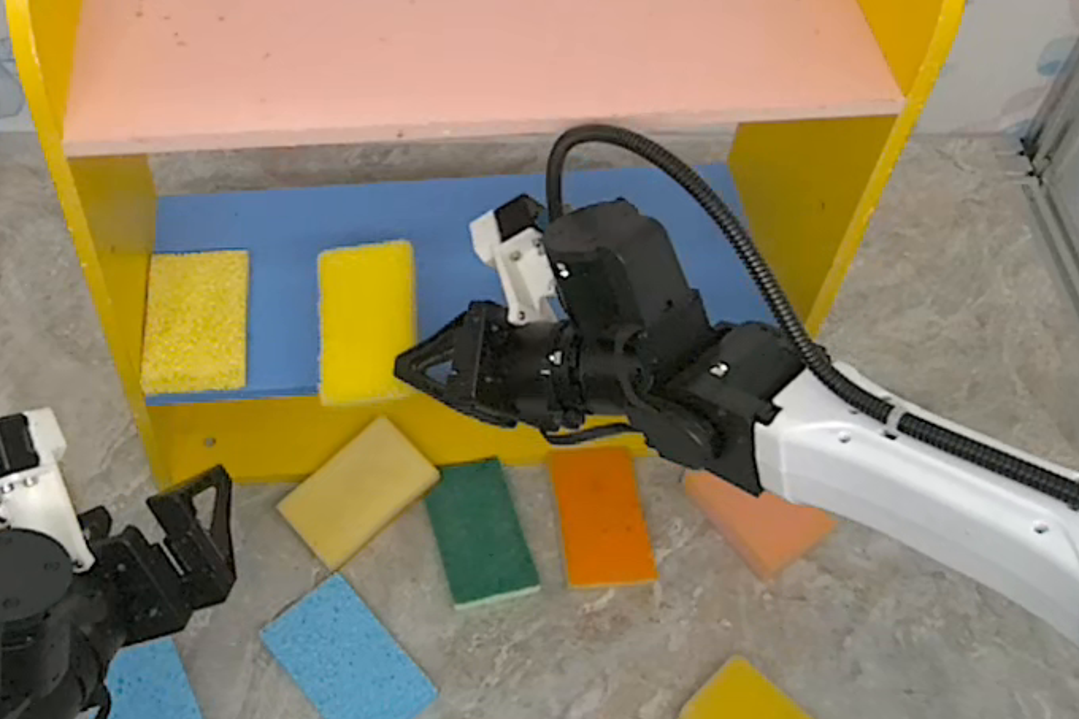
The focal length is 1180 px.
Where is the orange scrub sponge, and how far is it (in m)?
(603, 503), 0.962 m
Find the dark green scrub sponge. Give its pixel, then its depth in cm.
(472, 515), 94.6 cm
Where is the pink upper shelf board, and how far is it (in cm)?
(760, 40), 88.6 cm
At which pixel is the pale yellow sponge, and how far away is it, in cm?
(376, 476), 96.1 cm
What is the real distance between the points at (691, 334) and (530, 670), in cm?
35.4
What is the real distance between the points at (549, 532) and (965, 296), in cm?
47.8
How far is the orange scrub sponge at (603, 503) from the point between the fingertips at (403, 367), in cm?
25.1
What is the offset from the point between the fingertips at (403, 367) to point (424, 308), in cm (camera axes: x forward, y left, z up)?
1.8, -1.4, 4.0
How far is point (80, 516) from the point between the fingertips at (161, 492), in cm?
5.0
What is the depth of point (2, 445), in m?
0.612
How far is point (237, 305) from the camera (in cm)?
90.5
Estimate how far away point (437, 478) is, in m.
0.954
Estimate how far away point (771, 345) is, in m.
0.625
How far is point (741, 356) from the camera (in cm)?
62.3
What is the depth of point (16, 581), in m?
0.522
